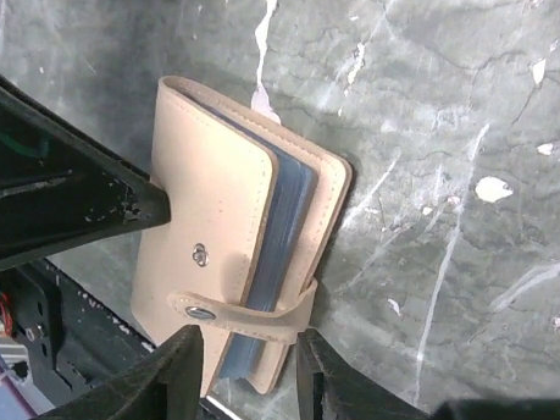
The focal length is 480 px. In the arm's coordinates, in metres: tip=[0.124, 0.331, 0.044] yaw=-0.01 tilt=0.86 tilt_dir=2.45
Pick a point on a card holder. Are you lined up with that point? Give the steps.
Card holder: at (218, 153)
Going straight down, the gripper lands at: (301, 310)
Gap right in the image ≈ -0.029 m
Gap up in the image ≈ 0.051 m
Image right, in the arm's axes = (cos(yaw), sin(yaw)) = (cos(-0.01), sin(-0.01)) = (1.000, -0.010)
Image up, in the arm's axes = (-sin(yaw), cos(yaw)) = (0.010, 1.000)
Move = gap right · image right + gap up · image up = -0.029 · (1.000, -0.010) + 0.051 · (0.010, 1.000) = (-0.028, 0.051) m
Target = tip + move = (0.124, 0.331) + (-0.028, 0.051) = (0.096, 0.382) m
Length of the move = √((-0.028)² + 0.051²) = 0.058 m
Lined up (within 0.02 m)? 0.058 ≥ 0.02, so no
